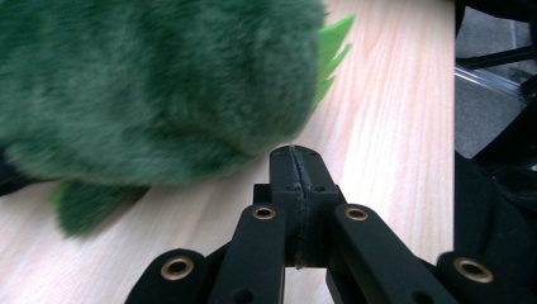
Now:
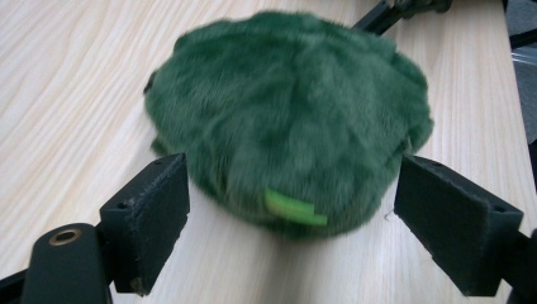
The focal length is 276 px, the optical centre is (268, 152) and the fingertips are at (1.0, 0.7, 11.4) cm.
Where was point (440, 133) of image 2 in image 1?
[361, 127]
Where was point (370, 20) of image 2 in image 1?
out of view
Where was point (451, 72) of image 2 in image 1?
[387, 62]
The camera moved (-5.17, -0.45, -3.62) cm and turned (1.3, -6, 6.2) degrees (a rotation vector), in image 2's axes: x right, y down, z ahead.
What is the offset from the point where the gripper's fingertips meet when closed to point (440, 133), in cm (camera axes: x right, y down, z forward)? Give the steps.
Same point in image 1: (361, 127)
Lens distortion: small
Corrected for the turn = (361, 127) rotated by (-1.3, 6, -6.2) degrees = (391, 121)
Shift in x = 391 − 440 = -49 px
Pixels from centre = 391 − 268 = 123 px
Depth = (focal length × move right − pixels from centre × move ahead) ÷ shift = (276 × (-5.17) − 123 × (-3.62)) ÷ (-49) = (-1426.92 − (-445.26)) ÷ (-49) = -981.66 ÷ (-49) = 20.0 cm
Right of the camera = (x − centre x) × depth ÷ focal length = (440 − 268) × 20.0 ÷ 276 = 12.5 cm
Down from the camera = (y − centre y) × depth ÷ focal length = (133 − 152) × 20.0 ÷ 276 = -1.4 cm
Offset = (right, down, depth) − fingertips = (12.5, -1.4, 20.0) − (1.0, 0.7, 11.4) = (11.5, -2.1, 8.6) cm
If I closed now, would that point be between the fingertips? no
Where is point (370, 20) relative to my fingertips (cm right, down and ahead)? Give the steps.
Same point in image 1: out of view, so can't triangulate
Depth ≈ 20.2 cm
Right of the camera = (x − centre x) × depth ÷ focal length = (370 − 268) × 20.2 ÷ 276 = 7.5 cm
Down from the camera = (y − centre y) × depth ÷ focal length = (20 − 152) × 20.2 ÷ 276 = -9.7 cm
Offset = (right, down, depth) − fingertips = (7.5, -9.7, 20.2) − (1.0, 0.7, 11.4) = (6.5, -10.4, 8.8) cm
If I closed now, would that point be between the fingertips? no
